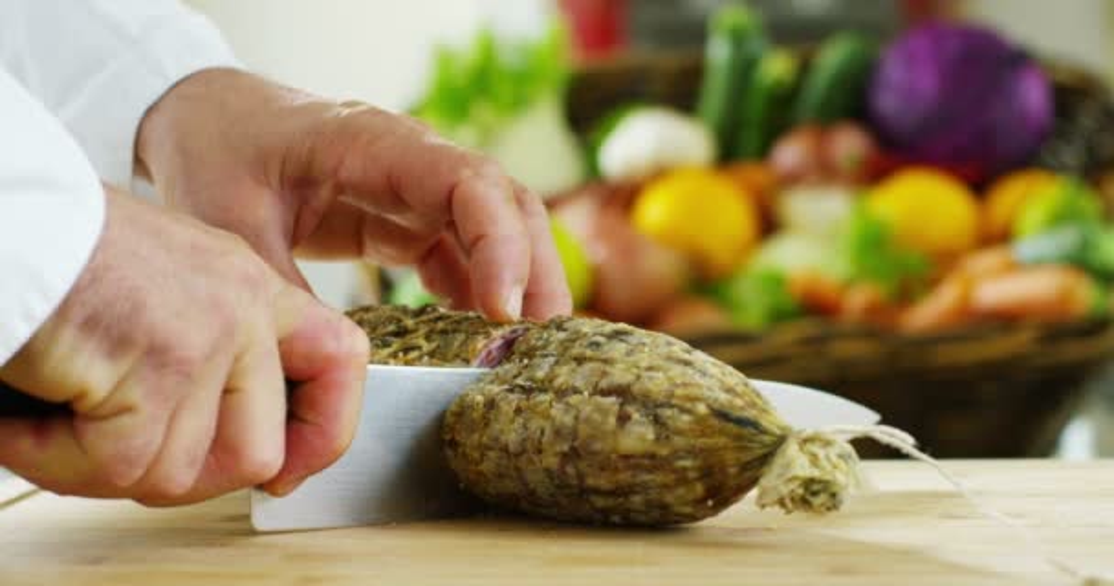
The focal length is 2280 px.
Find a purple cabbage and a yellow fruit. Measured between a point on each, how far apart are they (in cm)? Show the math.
Purple cabbage: pixel (961, 99), depth ≈ 174.3 cm
Yellow fruit: pixel (698, 218), depth ≈ 161.4 cm
Offset in the image plane ≈ 22.9 cm
Depth offset = 174.3 - 161.4 = 12.9 cm
Total distance = √(offset in the image plane² + depth offset²) = √(22.9² + 12.9²) = 26.3 cm
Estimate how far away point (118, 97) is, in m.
1.143
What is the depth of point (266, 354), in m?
0.887
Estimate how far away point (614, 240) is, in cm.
159.1
